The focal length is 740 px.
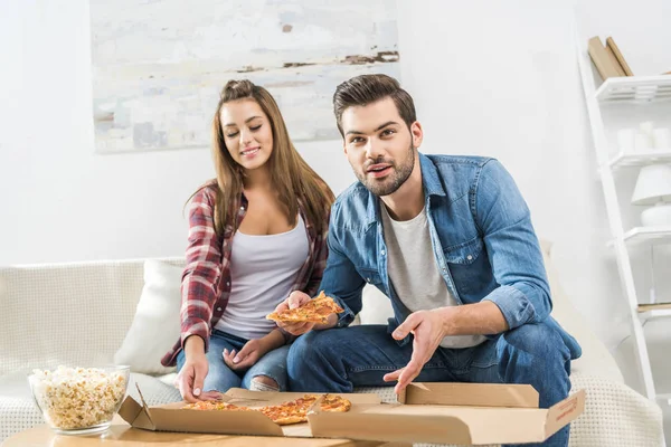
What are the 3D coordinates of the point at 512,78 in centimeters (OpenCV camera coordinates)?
(67, -55, 281)

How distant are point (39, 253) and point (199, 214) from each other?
1186mm

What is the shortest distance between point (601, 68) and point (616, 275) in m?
0.76

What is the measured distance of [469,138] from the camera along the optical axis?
2.81 meters

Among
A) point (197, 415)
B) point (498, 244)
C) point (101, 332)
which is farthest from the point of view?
point (101, 332)

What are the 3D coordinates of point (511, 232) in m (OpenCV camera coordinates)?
(0.37, 0.02, 1.57)

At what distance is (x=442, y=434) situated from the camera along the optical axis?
100 cm

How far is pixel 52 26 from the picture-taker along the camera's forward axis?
9.83 feet

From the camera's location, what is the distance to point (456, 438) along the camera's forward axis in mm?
1002

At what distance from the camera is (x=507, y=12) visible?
9.30 feet

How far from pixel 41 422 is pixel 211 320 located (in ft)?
1.63

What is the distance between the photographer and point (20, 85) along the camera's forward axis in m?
3.00

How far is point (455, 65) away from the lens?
284cm

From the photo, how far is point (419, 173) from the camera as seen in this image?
5.80ft

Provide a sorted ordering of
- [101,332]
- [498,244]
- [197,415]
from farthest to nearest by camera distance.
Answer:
[101,332]
[498,244]
[197,415]

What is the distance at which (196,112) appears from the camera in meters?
2.89

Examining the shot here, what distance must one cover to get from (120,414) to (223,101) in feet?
3.58

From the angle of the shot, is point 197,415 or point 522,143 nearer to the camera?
point 197,415

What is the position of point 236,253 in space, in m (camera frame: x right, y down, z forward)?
(-0.28, 0.08, 2.09)

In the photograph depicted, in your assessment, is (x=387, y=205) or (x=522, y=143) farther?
(x=522, y=143)

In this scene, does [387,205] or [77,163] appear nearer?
[387,205]

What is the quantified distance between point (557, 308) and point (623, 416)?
62 cm

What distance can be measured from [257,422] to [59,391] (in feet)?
1.23
